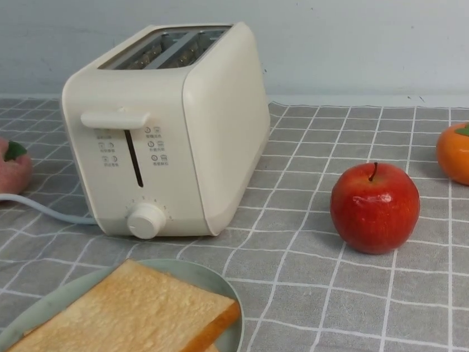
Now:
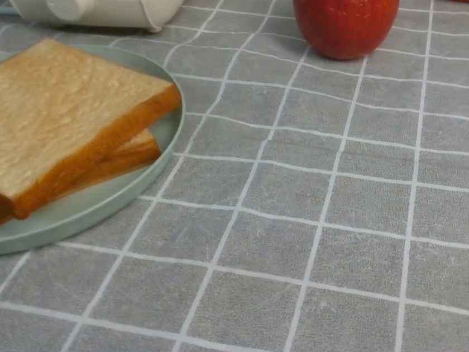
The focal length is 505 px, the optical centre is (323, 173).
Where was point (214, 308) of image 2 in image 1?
out of view
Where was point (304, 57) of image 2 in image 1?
[341, 253]
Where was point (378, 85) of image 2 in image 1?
[409, 278]
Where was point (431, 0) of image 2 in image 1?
[449, 186]
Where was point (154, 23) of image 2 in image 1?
[215, 232]
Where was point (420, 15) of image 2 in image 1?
[440, 203]
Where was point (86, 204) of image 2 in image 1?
out of view
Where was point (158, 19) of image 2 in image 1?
[218, 228]
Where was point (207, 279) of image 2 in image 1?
out of view
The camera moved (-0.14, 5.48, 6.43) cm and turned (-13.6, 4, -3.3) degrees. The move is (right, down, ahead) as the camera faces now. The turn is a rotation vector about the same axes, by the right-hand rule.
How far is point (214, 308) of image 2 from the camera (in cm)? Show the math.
In image 1: out of view, so can't triangulate
Depth ≈ 23.8 cm
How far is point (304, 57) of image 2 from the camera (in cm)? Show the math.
In image 1: (341, 253)
Lens distortion: small
With the camera's turn undone = (341, 253) rotated by (13.6, -4, 3.3) degrees = (304, 132)
Disparity in y = 132 - 57 = 75 px
Pixels from centre = 132 - 173 = -41 px
Depth = (focal length * move down - pixels from centre * move ahead) / disparity = (505 * 5.48 - (-41) * 6.43) / 75 = (2767.4 - (-263.63)) / 75 = 3031.03 / 75 = 40.4 cm
